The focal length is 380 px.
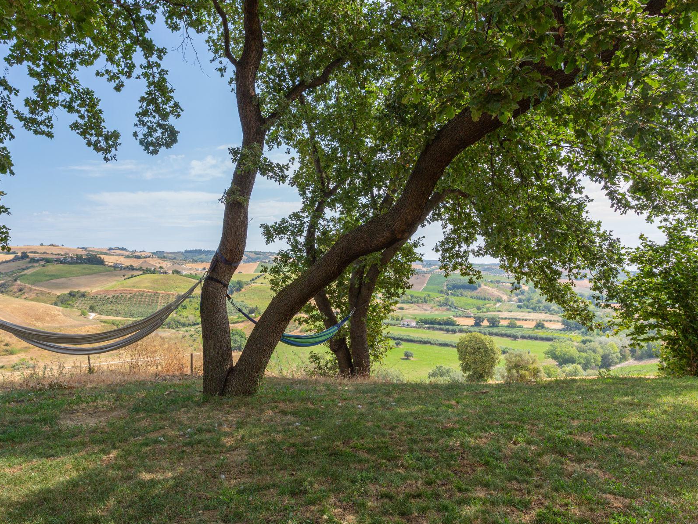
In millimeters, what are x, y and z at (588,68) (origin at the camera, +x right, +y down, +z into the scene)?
(1481, -1197, 2561)

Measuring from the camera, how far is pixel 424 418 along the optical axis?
4323 mm

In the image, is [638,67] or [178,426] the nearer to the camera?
[638,67]

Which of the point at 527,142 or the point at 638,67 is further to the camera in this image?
the point at 527,142

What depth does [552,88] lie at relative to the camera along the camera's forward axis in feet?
11.3

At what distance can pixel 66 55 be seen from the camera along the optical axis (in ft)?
19.8

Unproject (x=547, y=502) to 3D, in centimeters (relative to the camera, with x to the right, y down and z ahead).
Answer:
(131, 159, 251)

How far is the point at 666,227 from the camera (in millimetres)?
8381

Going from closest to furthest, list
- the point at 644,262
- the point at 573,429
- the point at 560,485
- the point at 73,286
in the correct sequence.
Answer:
1. the point at 560,485
2. the point at 573,429
3. the point at 644,262
4. the point at 73,286

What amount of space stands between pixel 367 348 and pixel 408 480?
6.92 metres

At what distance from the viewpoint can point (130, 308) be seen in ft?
103

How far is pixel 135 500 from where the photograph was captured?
2.46 metres

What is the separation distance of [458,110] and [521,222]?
1.62 m

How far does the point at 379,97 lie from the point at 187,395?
651cm

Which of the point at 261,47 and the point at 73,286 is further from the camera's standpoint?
the point at 73,286

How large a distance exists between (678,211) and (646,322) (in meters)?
2.58

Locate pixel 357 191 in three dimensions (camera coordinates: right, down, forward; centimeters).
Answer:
(13, -132, 744)

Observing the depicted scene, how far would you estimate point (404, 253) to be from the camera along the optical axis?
9.76 m

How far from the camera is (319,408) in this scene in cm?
486

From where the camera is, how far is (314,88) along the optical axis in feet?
22.0

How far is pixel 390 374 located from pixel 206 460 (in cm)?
1131

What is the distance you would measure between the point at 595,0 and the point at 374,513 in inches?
138

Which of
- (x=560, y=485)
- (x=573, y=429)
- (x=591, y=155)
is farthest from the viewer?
(x=591, y=155)
